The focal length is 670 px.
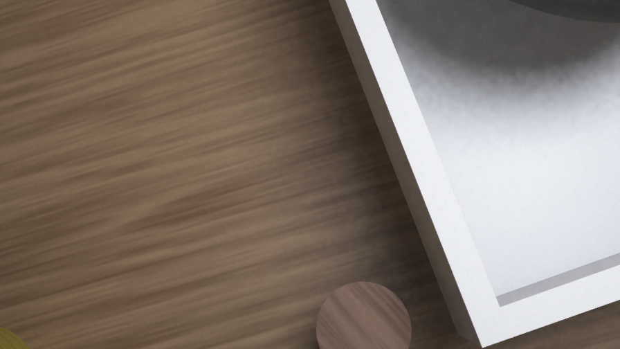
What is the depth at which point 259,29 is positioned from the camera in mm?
453

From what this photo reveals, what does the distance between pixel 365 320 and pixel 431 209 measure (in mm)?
80

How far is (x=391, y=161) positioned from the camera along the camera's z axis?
41.7 centimetres

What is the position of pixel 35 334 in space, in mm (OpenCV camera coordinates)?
(-177, 103, 434)

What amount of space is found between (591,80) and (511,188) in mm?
84

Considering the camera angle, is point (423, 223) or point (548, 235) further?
point (548, 235)

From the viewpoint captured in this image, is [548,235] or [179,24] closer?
[548,235]

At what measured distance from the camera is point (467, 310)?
28.9cm

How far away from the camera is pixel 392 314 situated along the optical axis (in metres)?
0.343

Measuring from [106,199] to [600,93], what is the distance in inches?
12.65

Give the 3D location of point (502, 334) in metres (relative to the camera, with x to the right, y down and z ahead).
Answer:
(0.081, 0.067, 0.284)

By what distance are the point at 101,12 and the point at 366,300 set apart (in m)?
0.280

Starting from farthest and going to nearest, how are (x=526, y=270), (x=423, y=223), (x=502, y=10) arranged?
(x=502, y=10)
(x=526, y=270)
(x=423, y=223)

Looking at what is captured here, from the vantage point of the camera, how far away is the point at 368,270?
16.32 inches

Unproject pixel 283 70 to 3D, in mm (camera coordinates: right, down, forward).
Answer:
(-18, -69, 445)

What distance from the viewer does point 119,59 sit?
46.2cm

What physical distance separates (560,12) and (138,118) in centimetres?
27.3

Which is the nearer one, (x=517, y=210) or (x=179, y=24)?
(x=517, y=210)

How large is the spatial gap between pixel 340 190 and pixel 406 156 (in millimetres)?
125

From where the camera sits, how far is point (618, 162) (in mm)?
404

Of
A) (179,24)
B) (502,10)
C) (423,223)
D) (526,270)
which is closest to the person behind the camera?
(423,223)

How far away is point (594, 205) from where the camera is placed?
0.401 meters

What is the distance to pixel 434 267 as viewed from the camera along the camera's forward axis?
0.392 m
